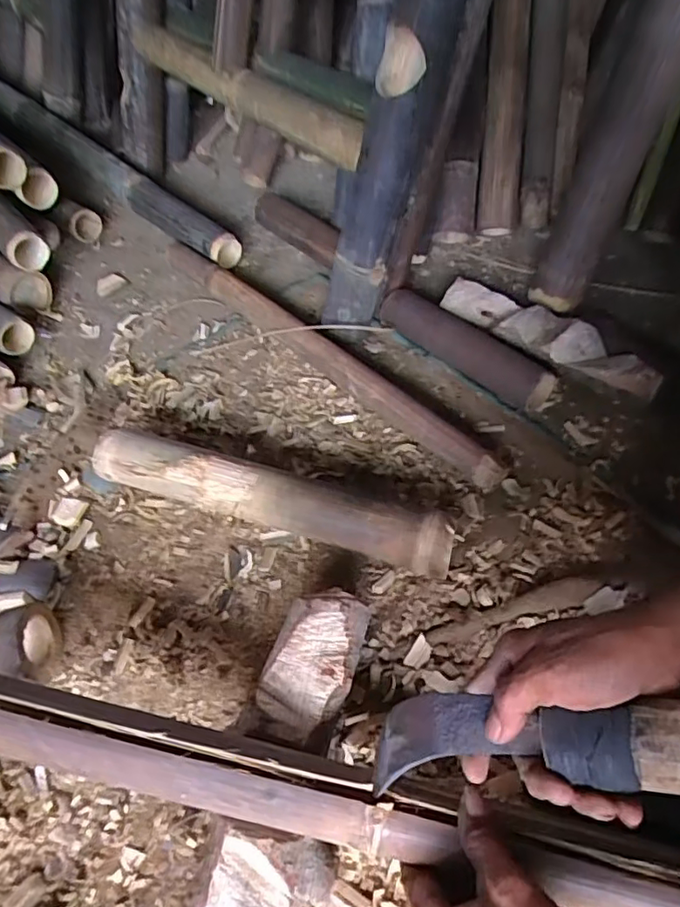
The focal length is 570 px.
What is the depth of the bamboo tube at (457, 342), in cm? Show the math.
Endpoints: (387, 295), (547, 400)
Physical size ≈ 25.3 cm
Size in pixels = √((547 - 387)² + (400 - 295)²) = 191 px
Depth = focal length · physical size / size in pixels = 570 · 25.3 / 191 = 75.5 cm
